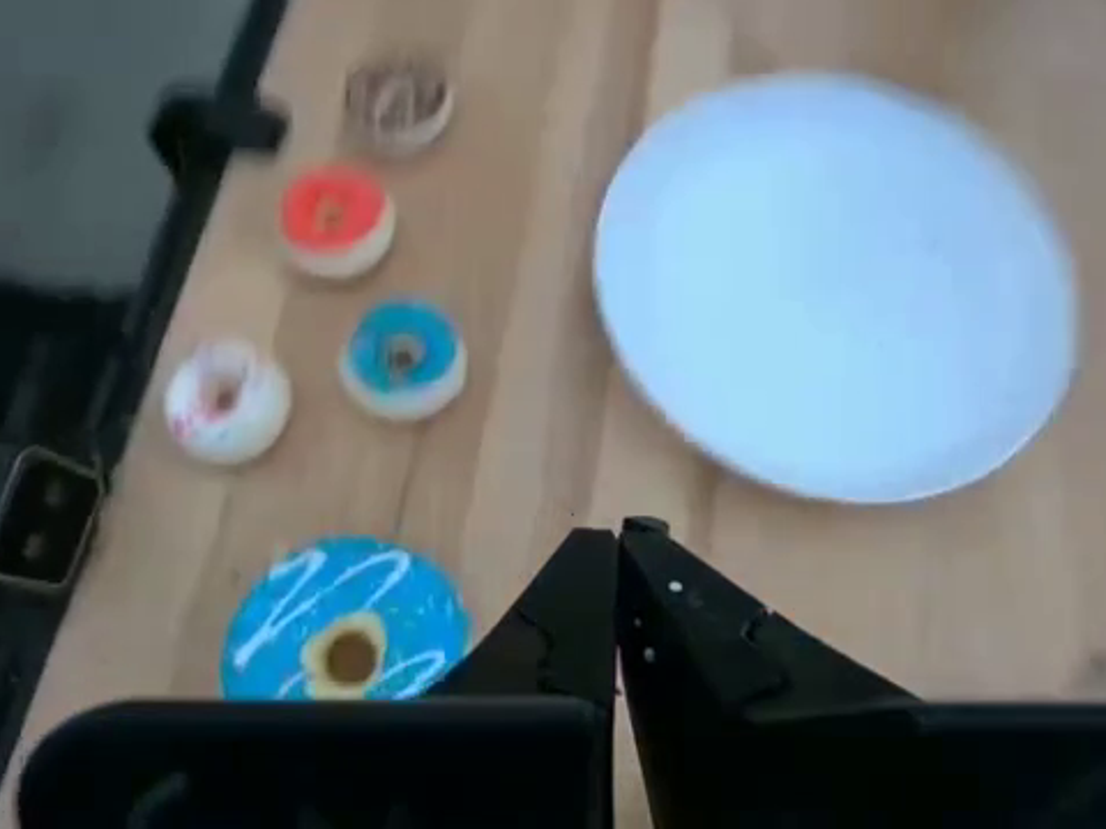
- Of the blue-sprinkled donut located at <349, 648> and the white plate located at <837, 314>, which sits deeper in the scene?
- the white plate
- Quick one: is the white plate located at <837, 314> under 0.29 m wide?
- yes
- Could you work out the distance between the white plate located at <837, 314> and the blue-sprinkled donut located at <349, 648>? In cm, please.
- 22.5 cm
